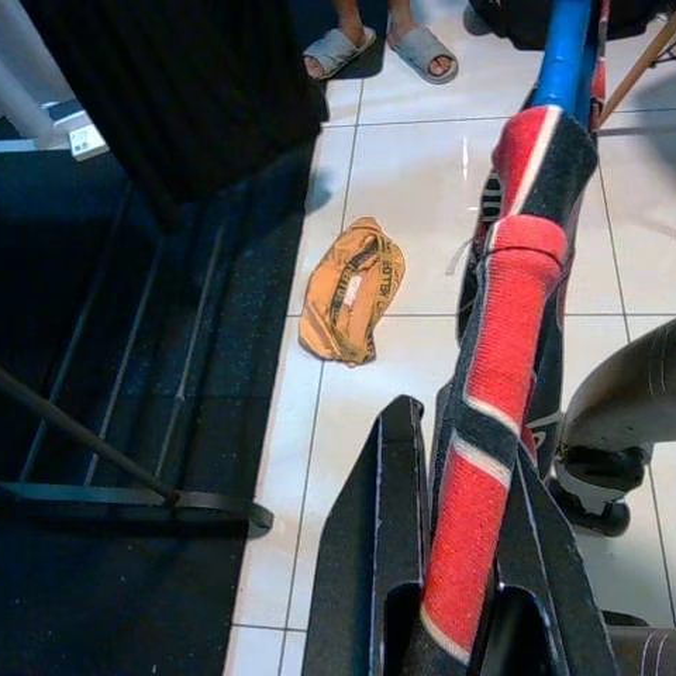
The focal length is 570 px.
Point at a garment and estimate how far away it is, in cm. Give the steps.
Pixel: (354, 282)
Endpoints: (311, 275), (389, 303)
Size in pixels = sqrt((389 - 311)^2 + (303 - 275)^2) = 83 px
Real size ≈ 16.2 cm
Depth = focal length * real size / size in pixels = 570 * 16.2 / 83 = 111.3 cm
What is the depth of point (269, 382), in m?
1.027
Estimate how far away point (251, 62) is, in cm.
93.7
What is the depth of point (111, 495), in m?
0.798
